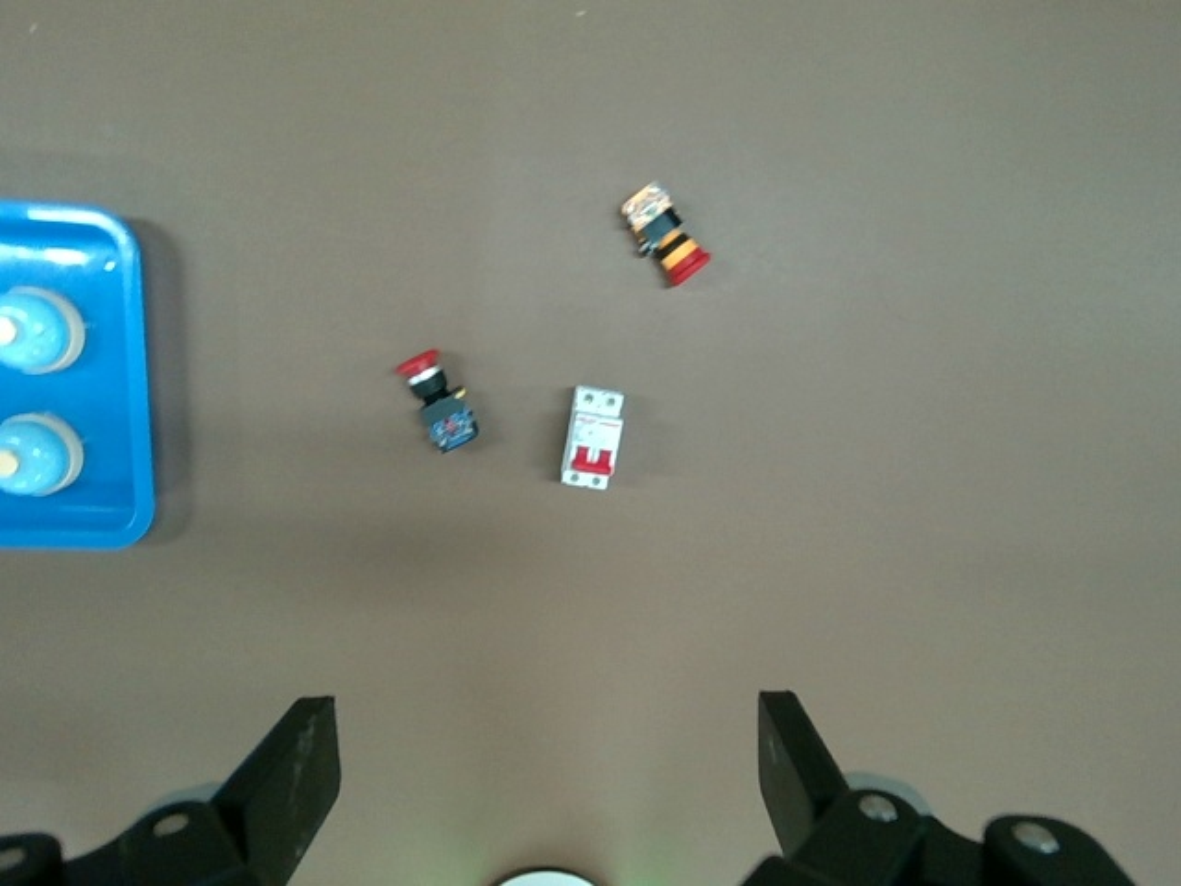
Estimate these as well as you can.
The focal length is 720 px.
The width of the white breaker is 4cm.
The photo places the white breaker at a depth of 54cm.
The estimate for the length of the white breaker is 8cm.
